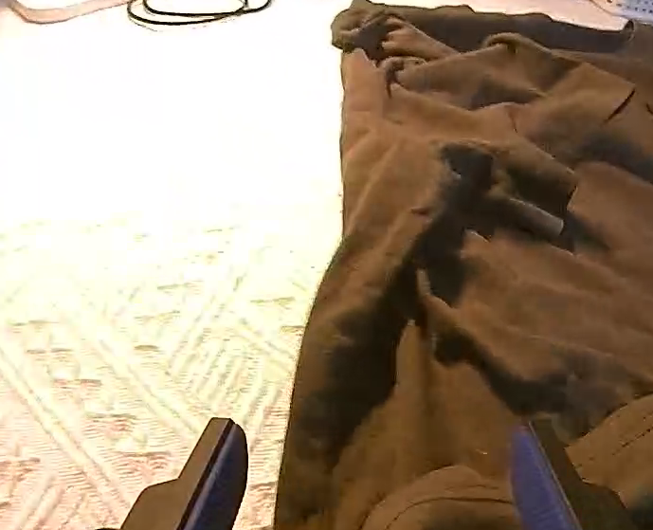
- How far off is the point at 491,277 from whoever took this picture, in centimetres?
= 21.6
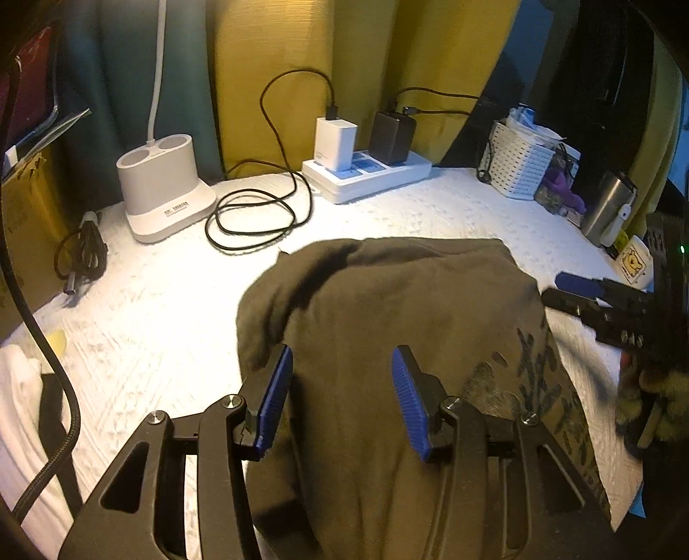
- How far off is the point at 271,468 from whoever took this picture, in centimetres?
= 10.4
